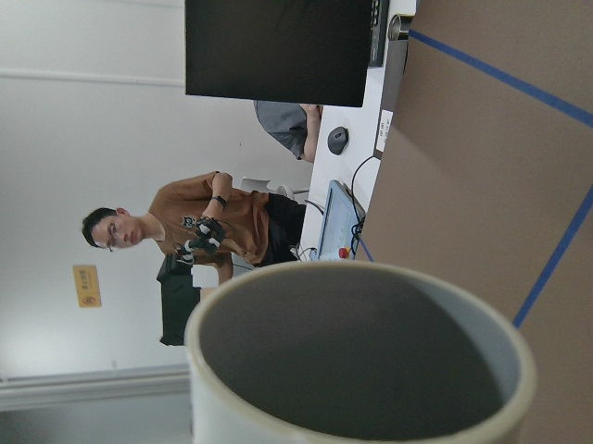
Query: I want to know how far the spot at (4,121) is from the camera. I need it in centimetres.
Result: 237.1 centimetres
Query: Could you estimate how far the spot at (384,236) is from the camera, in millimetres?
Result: 773 millimetres
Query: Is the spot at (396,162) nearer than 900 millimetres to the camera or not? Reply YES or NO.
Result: YES
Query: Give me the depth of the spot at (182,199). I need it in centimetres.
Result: 205.3 centimetres
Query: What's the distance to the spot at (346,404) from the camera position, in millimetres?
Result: 153 millimetres
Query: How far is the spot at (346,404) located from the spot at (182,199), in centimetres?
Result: 199.2 centimetres
